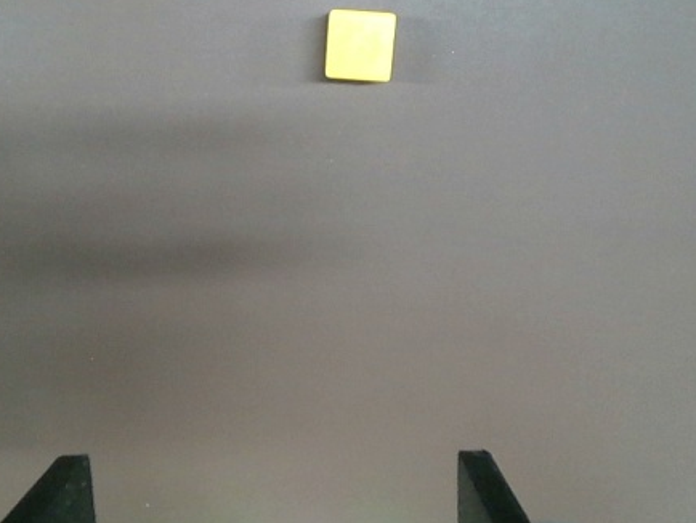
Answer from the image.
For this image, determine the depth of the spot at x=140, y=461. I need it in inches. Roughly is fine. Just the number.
25
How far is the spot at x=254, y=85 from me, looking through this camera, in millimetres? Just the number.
507
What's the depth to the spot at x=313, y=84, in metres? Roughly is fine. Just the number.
0.51
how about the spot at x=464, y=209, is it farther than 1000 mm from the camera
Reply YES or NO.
NO
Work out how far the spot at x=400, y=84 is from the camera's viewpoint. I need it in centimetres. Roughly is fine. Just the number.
51
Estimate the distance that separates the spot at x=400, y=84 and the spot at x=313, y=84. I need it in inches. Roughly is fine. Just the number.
3
